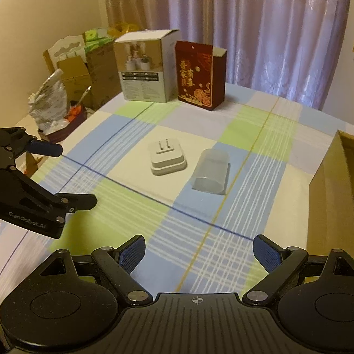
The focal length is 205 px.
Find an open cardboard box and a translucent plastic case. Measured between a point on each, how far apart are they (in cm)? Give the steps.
Open cardboard box: pixel (331, 174), depth ≈ 23.2 cm
Translucent plastic case: pixel (211, 174), depth ≈ 34.8 cm
Offset in the image plane ≈ 15.6 cm
Depth offset = 34.8 − 23.2 = 11.6 cm
Total distance = √(offset in the image plane² + depth offset²) = √(15.6² + 11.6²) = 19.4 cm
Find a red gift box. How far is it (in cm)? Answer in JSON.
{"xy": [200, 76], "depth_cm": 40.9}
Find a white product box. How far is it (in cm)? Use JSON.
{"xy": [146, 71], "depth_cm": 43.0}
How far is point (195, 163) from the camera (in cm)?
36.8
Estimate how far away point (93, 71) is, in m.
0.88
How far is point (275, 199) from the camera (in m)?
0.32
